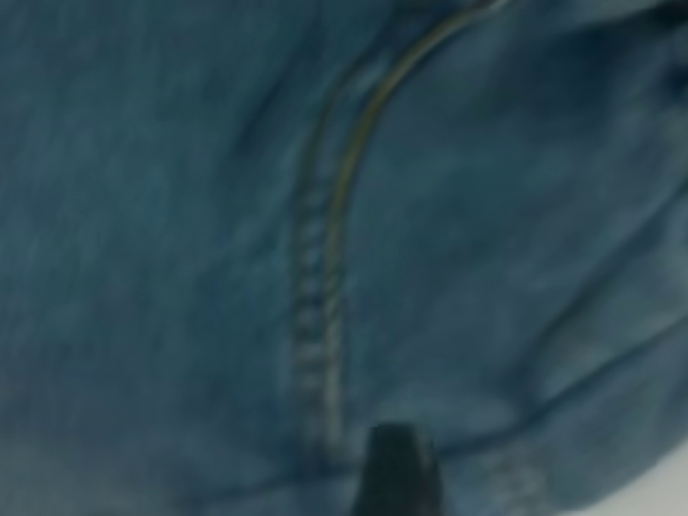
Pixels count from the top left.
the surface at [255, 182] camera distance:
19cm.
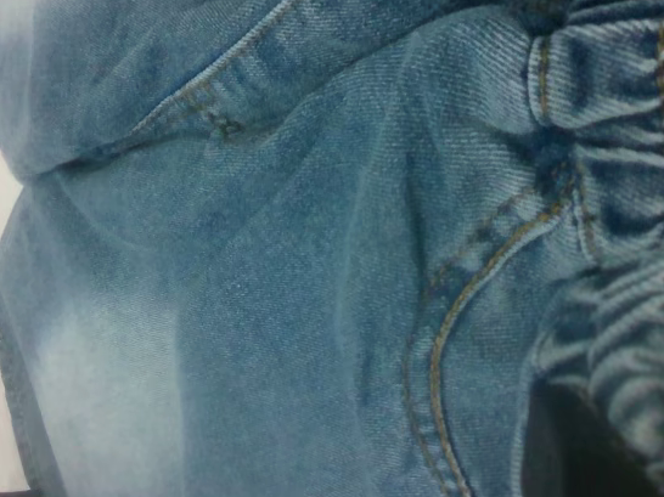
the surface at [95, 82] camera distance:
28cm.
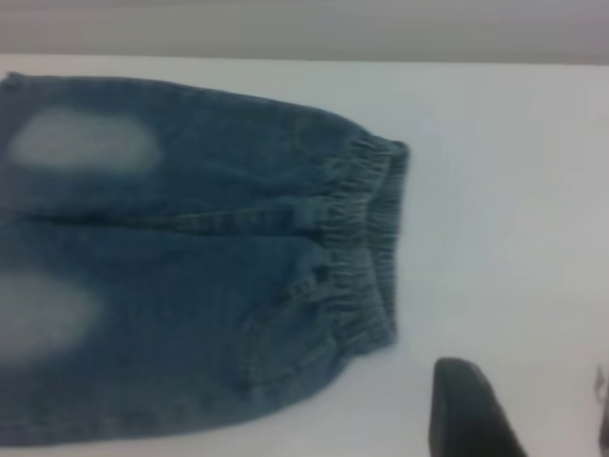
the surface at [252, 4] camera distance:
76cm.
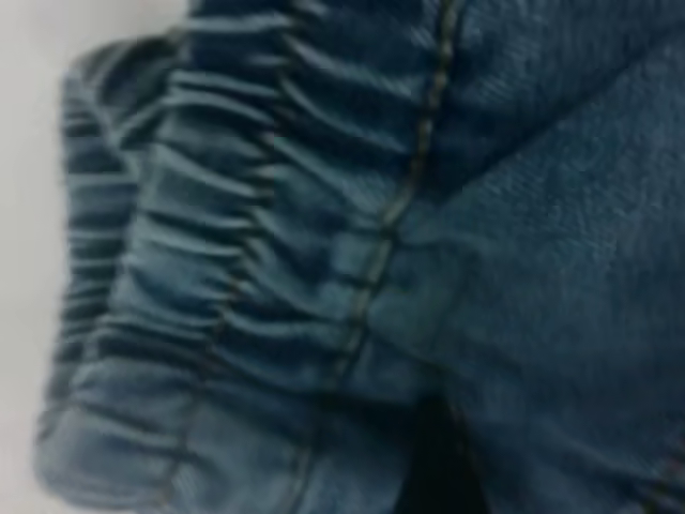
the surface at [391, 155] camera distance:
12cm.
